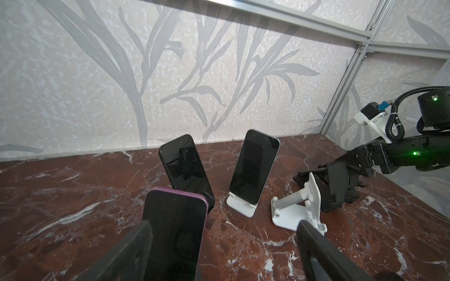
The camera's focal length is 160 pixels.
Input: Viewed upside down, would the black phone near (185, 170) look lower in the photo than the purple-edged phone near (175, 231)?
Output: yes
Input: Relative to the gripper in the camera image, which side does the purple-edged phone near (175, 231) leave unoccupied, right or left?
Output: right
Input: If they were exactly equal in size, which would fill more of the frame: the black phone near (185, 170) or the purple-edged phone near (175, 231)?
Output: the purple-edged phone
